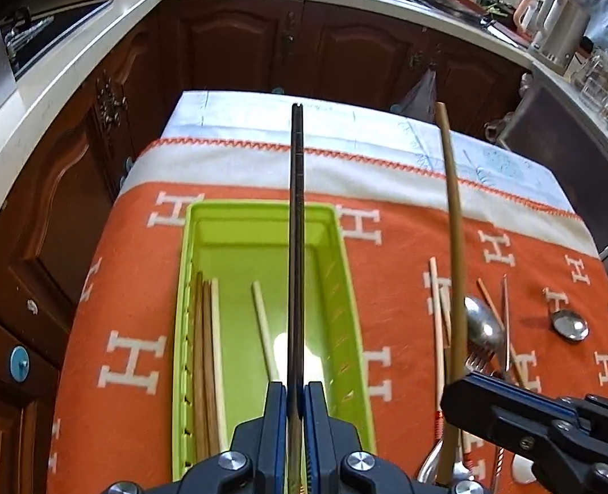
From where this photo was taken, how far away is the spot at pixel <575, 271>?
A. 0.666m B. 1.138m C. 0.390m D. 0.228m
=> C
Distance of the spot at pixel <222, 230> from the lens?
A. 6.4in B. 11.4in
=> B
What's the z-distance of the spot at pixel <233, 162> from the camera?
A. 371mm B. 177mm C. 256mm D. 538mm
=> A
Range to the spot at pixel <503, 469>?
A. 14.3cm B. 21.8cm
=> B
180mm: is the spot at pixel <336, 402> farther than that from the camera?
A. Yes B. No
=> A
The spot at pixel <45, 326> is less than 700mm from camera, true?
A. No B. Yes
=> B
